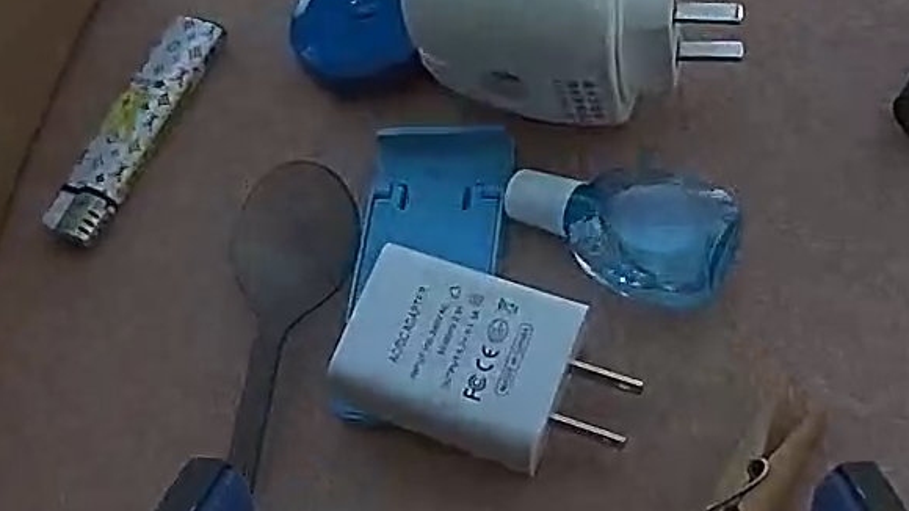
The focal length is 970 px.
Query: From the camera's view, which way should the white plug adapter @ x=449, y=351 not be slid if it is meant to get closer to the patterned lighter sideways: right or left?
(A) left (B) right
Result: B
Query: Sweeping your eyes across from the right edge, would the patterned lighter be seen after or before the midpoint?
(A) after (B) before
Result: A
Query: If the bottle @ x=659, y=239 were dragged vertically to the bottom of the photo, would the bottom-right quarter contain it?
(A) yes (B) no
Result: A
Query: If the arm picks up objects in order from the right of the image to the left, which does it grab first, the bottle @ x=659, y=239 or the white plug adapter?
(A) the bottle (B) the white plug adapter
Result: A
